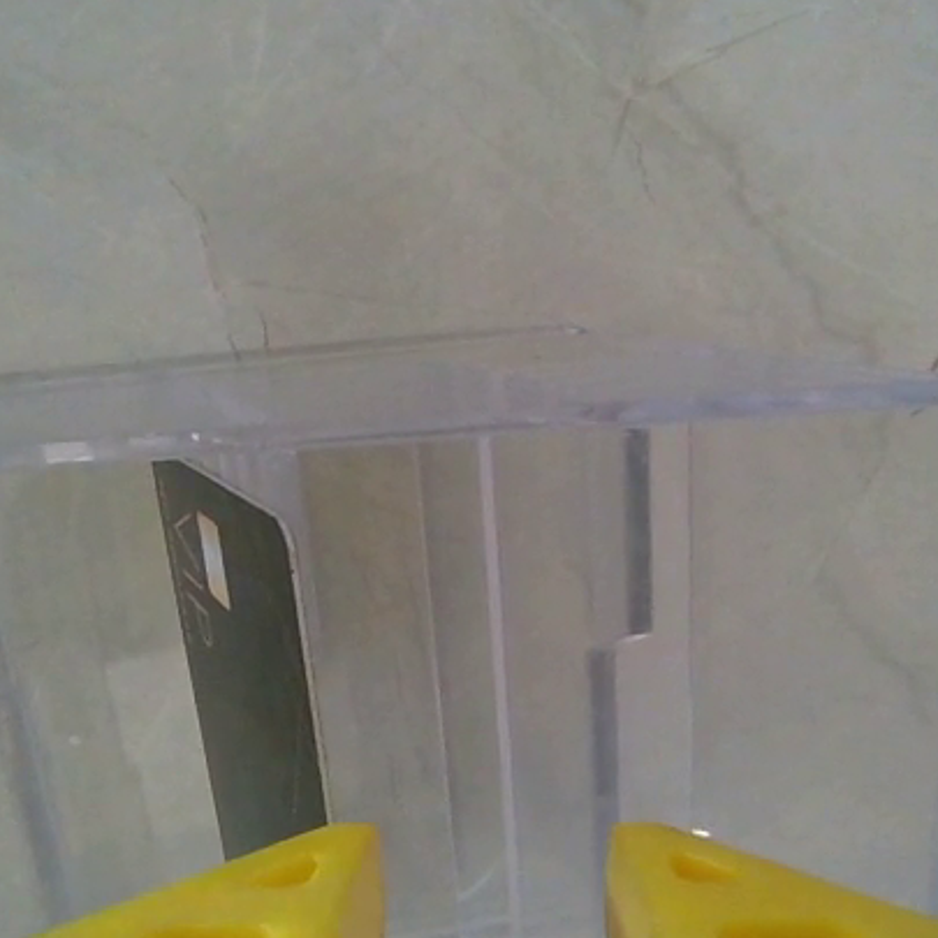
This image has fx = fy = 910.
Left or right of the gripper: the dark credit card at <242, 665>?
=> Left
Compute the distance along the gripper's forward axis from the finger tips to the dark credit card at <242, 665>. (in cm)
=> Around 3.9 cm
